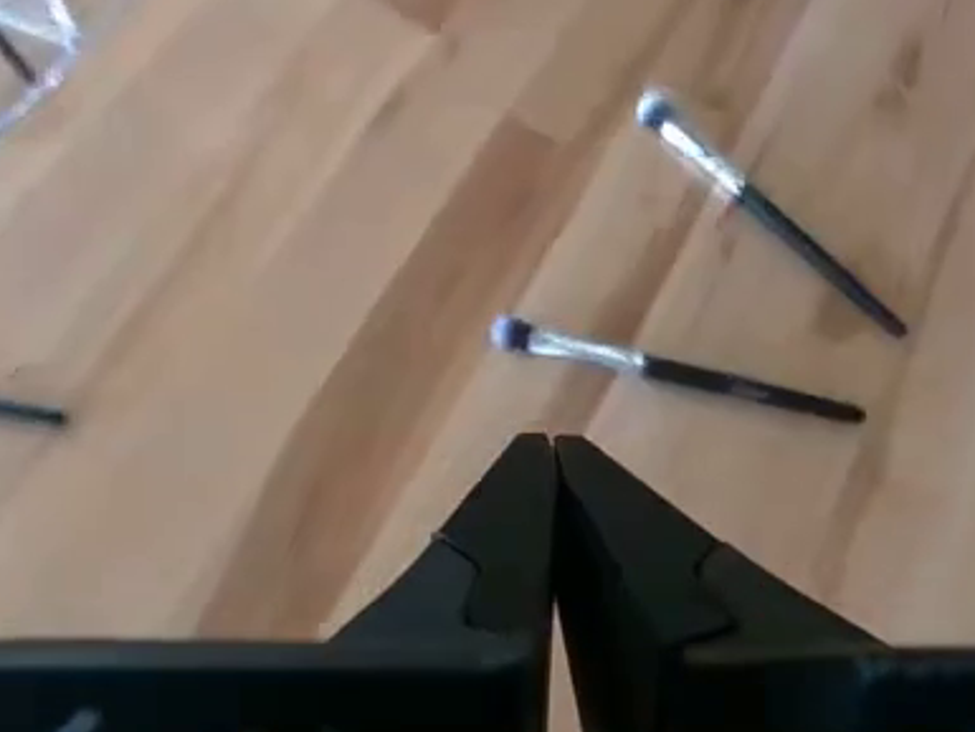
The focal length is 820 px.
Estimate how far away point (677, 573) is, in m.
0.069
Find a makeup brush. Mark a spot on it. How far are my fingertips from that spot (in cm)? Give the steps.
Where the fingertips would meet: at (563, 481), depth ≈ 11.0 cm
Makeup brush: at (659, 115), depth ≈ 33.6 cm
Forward = object depth − fingertip depth = 33.6 − 11.0 = 22.6 cm
Right of the fingertips ≈ 6.1 cm
Down from the fingertips ≈ -11.0 cm
Total distance = √(forward² + right² + down²) = √(22.6² + 6.1² + (-11.0)²) = 25.9 cm
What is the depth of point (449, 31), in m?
0.344
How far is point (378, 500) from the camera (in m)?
0.272
